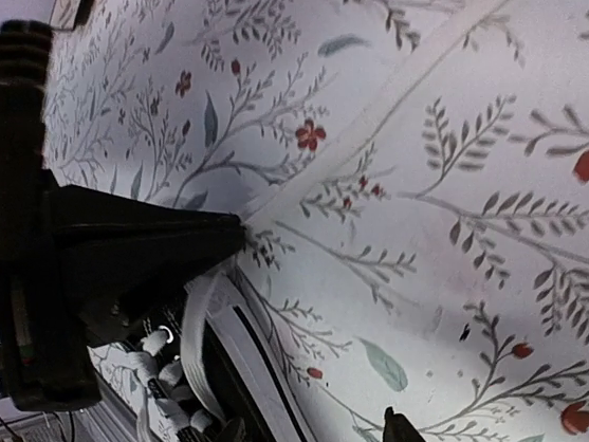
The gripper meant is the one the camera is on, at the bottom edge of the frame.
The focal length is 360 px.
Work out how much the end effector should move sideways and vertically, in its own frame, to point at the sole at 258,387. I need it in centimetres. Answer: It's 2.5 cm to the left and 3.5 cm down in the gripper's frame.
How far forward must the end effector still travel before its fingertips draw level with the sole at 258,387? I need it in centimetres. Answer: 5.0 cm forward.
